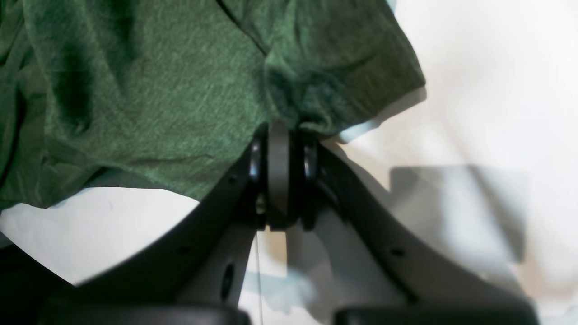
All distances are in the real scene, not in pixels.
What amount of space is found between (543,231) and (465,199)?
1.06 inches

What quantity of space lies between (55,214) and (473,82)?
0.347m

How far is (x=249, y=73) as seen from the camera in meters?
0.127

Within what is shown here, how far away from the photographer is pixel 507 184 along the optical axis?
9.3cm

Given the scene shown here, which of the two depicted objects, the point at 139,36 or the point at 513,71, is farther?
the point at 139,36

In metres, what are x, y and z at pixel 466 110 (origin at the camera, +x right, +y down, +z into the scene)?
(0.067, -0.020, 0.094)

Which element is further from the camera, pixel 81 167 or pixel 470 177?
pixel 81 167

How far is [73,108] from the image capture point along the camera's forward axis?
0.171 meters

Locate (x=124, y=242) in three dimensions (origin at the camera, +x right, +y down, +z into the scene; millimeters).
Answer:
(-137, 66, 204)

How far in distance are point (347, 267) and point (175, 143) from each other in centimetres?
12.3

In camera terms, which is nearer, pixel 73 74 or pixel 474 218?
pixel 474 218

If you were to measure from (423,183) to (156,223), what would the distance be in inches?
6.76

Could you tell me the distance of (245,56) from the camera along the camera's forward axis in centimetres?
12.7

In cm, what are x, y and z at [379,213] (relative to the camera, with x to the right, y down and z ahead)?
(2.5, 1.4, 7.0)

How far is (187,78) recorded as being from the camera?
14.2 centimetres

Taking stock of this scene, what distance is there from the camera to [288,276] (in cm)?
14.1

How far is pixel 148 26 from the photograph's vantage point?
5.72 inches

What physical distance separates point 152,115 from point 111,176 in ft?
0.226

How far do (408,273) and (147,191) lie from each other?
174 millimetres

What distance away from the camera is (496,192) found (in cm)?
9.5

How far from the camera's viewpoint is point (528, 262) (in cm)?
9.5
